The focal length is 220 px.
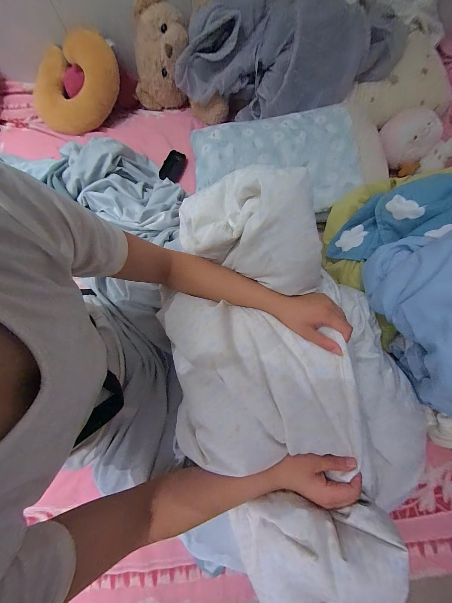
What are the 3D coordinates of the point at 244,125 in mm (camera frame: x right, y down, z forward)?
(52, -492, 615)

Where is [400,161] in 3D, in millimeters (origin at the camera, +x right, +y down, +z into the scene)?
(489, -393, 617)

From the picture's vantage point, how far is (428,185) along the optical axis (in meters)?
0.407

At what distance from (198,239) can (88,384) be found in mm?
283

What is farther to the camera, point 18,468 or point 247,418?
point 247,418

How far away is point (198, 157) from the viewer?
585 millimetres

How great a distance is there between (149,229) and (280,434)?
1.556 ft

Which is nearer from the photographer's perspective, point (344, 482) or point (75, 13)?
point (344, 482)

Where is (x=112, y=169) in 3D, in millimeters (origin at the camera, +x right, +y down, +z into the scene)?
(-293, -340, 569)

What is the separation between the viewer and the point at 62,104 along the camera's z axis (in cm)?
74.3

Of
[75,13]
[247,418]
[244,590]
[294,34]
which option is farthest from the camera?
[75,13]

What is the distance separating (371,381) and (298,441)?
0.179 meters

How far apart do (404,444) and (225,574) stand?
0.474 m

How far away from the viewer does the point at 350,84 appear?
65.4 cm

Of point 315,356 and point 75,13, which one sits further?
point 75,13

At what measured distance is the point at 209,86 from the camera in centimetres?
67.3

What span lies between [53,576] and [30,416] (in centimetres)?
14.0

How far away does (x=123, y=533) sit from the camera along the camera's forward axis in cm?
27.8

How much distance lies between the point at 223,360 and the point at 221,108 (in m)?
0.828

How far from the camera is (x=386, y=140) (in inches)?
24.76

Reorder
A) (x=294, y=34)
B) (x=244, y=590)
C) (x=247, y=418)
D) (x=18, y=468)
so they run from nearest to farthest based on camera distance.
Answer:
1. (x=18, y=468)
2. (x=247, y=418)
3. (x=244, y=590)
4. (x=294, y=34)

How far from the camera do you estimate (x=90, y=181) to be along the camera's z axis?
1.753 feet

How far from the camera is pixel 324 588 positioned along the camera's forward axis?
0.265m
